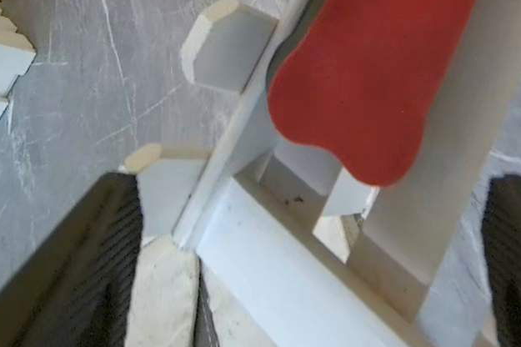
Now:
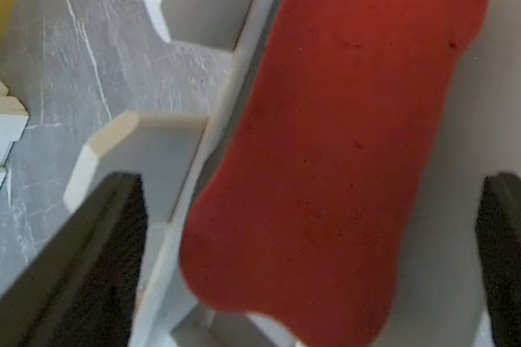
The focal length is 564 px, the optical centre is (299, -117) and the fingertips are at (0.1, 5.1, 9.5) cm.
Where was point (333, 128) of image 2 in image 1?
[389, 23]
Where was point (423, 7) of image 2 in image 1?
out of view
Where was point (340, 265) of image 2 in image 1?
[385, 120]
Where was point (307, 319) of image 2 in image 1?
[355, 155]
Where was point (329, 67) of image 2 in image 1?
out of view
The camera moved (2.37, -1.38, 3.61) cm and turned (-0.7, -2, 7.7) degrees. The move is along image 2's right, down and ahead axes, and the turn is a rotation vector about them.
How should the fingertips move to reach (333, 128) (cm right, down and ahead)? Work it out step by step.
Same point in image 1: (389, 23)
Lens distortion: small
With the camera's turn undone = (389, 23) rotated by (0.7, 2, -7.7) degrees = (427, 2)
Parallax in y = 2 − 128 = -126 px
Pixels from centre = 2 − (-117) = 119 px
Depth = (focal length × move down − pixels from centre × move ahead) ÷ parallax = (564 × (-1.38) − 119 × 3.61) ÷ (-126) = (-778.32 − 429.59) ÷ (-126) = -1207.91 ÷ (-126) = 9.6 cm
Right of the camera ≈ 0.6 cm
Down from the camera ≈ 3.9 cm
From the fingertips = (right, down, depth) − fingertips = (0.6, 3.9, 9.6) − (0.1, 5.1, 9.5) = (0.5, -1.2, 0.1) cm
Between the fingers? maybe
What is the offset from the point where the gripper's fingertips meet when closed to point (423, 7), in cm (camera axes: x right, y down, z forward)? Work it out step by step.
Same point in image 1: out of view, so can't triangulate
Depth by eye ≈ 10.4 cm
Right of the camera ≈ 2.3 cm
Down from the camera ≈ 2.1 cm
From the fingertips = (right, down, depth) − fingertips = (2.3, 2.1, 10.4) − (0.1, 5.1, 9.5) = (2.2, -3.0, 0.9) cm
Between the fingers? no
